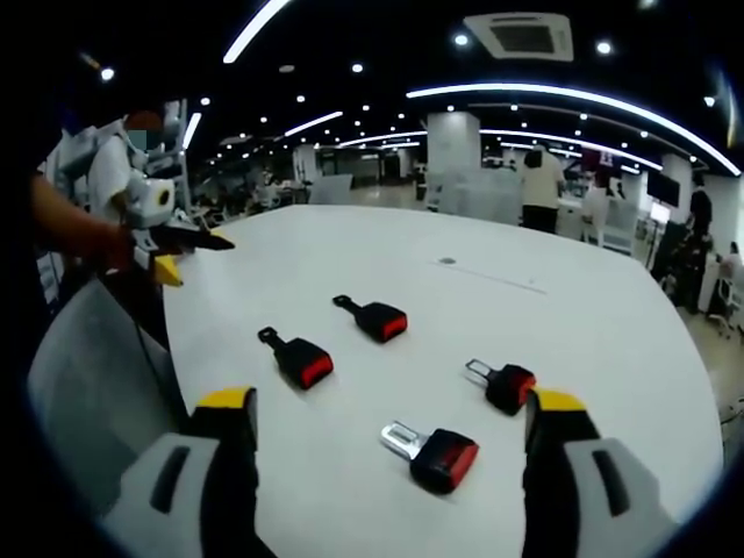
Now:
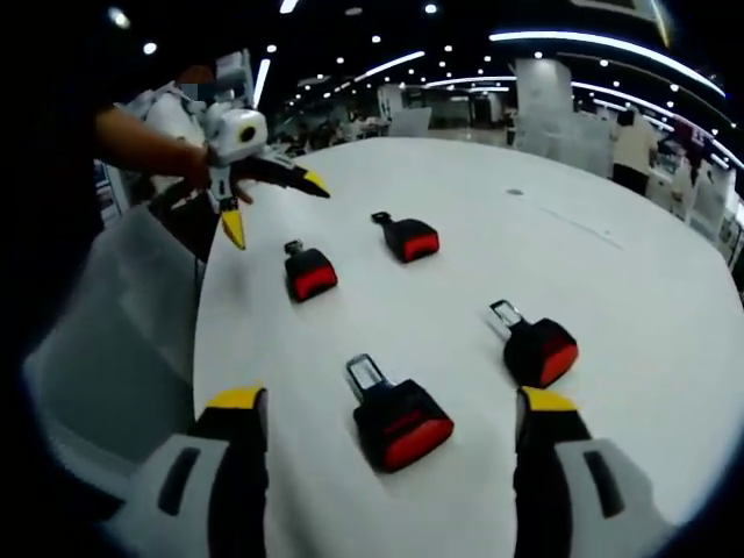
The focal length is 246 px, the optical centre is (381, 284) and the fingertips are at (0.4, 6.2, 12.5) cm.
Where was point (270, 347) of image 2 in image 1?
[295, 434]
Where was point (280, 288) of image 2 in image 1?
[276, 378]
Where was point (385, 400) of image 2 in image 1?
[429, 445]
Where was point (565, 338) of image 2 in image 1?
[524, 374]
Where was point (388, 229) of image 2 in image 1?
[358, 314]
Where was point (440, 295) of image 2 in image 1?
[422, 365]
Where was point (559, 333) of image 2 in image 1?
[519, 371]
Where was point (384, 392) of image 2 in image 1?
[425, 440]
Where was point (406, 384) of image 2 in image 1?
[437, 432]
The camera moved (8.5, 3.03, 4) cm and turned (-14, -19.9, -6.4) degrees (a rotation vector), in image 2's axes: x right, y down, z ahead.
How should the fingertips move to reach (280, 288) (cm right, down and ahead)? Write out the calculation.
Match in image 1: (276, 378)
Lens distortion: too large to triangulate
Estimated depth ≈ 28.2 cm
Right of the camera ≈ -12.3 cm
Down from the camera ≈ 0.5 cm
From the fingertips = (right, down, depth) − fingertips = (-12.3, 0.5, 28.2) − (0.4, 6.2, 12.5) = (-12.7, -5.7, 15.7) cm
Is that point where the fingertips would close? no
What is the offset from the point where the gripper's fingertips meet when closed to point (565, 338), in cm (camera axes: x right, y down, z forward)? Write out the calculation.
Match in image 1: (524, 374)
Lens distortion: large, but it mostly cancels out here
Corrected for the turn = (524, 374) rotated by (14, 19.9, 6.4) degrees = (643, 351)
Parallax in x = 643 − 565 = 78 px
Pixels from centre = 643 − 381 = 262 px
Depth = (focal length × move right − pixels from centre × move ahead) ÷ parallax = (246 × 8.5 − 262 × 4) ÷ 78 = (2091 − 1048) ÷ 78 = 1043 ÷ 78 = 13.4 cm
Right of the camera ≈ 12.9 cm
Down from the camera ≈ 3.8 cm
From the fingertips = (right, down, depth) − fingertips = (12.9, 3.8, 13.4) − (0.4, 6.2, 12.5) = (12.5, -2.4, 0.9) cm
Is that point where the fingertips would close? no
